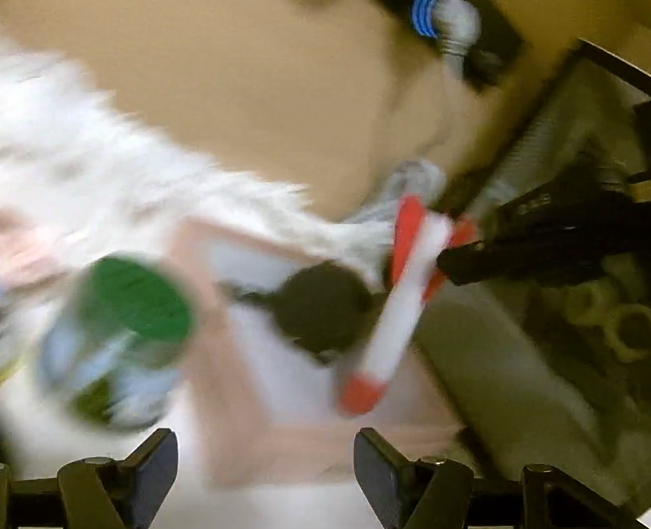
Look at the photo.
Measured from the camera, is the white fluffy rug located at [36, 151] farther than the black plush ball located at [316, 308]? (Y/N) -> N
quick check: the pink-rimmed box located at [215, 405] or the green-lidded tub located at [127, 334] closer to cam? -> green-lidded tub
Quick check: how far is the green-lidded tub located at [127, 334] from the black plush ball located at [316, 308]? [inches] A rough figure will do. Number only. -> 8
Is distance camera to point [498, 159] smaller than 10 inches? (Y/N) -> N
